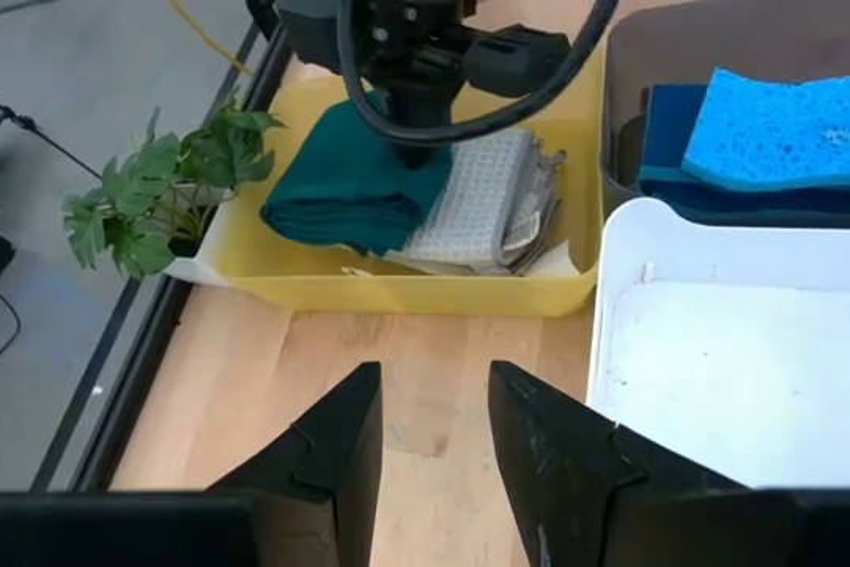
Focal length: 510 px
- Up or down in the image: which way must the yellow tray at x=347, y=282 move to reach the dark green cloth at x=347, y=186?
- up
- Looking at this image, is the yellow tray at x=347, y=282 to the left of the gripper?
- yes
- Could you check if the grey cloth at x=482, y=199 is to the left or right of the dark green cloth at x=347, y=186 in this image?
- right
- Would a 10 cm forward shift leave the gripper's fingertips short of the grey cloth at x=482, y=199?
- yes
